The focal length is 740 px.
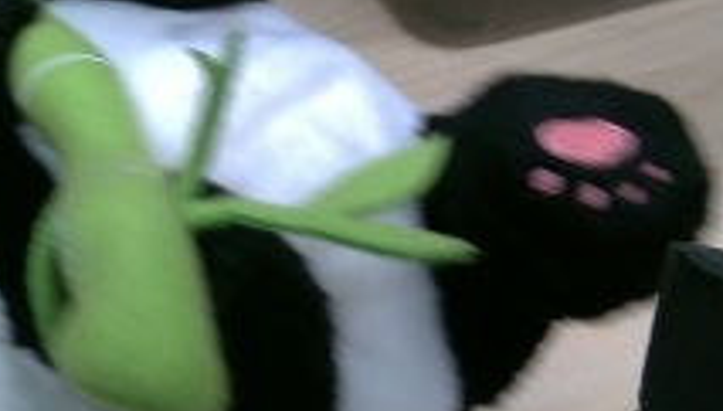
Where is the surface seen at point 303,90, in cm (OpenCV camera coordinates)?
(-1.2, -2.3, 15.0)

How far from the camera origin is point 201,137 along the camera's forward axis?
0.370ft

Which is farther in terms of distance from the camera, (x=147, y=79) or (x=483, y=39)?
(x=483, y=39)

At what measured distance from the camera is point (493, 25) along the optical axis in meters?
0.31

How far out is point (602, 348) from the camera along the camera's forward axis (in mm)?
247

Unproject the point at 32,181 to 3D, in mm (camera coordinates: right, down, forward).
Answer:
(-65, -5, 137)

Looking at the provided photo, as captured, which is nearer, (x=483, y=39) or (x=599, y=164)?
(x=599, y=164)

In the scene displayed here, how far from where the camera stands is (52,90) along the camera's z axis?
0.416 feet

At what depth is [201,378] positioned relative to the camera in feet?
0.28

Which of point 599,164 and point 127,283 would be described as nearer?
point 127,283

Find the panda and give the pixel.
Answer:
(259,246)

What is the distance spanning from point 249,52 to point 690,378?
10.2cm

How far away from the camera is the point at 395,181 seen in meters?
0.13

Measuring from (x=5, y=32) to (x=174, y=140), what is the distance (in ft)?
0.13

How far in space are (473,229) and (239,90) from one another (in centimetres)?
5.3

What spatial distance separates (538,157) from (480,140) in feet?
0.03

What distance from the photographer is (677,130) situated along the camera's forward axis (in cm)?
13.7

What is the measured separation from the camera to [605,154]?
13.0 cm
